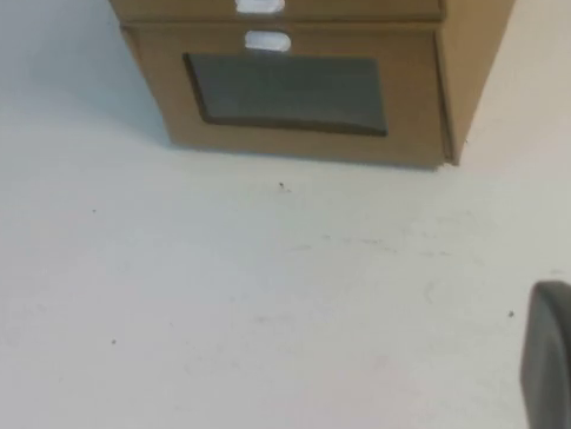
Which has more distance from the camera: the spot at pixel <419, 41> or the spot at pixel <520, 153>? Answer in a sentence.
The more distant is the spot at pixel <520, 153>.
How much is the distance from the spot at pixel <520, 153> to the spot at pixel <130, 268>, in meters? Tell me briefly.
Straight line: 0.329 m.
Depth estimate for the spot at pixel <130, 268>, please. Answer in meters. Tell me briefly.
Estimated at 0.593 m.
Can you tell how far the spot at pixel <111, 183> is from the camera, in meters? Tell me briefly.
Somewhere near 0.673 m.
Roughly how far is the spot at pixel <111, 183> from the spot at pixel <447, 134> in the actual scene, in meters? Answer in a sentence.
I get 0.318 m.
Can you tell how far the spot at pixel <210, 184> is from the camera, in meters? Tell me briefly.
0.634 m or so.
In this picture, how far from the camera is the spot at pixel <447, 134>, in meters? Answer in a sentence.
The spot at pixel <447, 134> sits about 0.545 m away.
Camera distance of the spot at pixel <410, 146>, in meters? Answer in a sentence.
The depth is 0.553 m.
